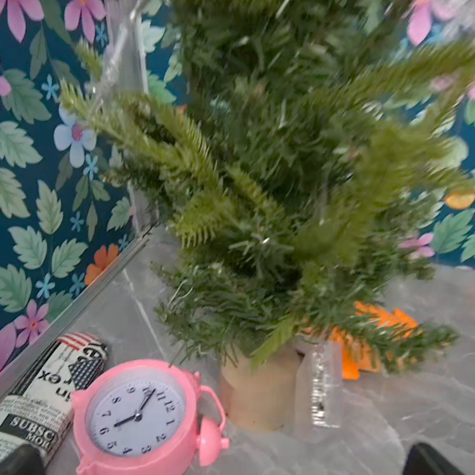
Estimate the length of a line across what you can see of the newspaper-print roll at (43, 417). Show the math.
Actual size: about 6.3 cm
Edges: (9, 392), (65, 434)
Size in pixels = sqrt((65 - 9)^2 + (434 - 392)^2) = 70 px
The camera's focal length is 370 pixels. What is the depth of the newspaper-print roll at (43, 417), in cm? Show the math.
Distance from the camera = focal length * actual size / size in pixels = 370 * 6.3 / 70 = 33.3 cm
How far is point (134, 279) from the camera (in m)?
0.533
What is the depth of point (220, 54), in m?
0.175
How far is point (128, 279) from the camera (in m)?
0.533
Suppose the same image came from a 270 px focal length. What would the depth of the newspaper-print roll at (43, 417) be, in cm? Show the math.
Distance from the camera = focal length * actual size / size in pixels = 270 * 6.3 / 70 = 24.3 cm
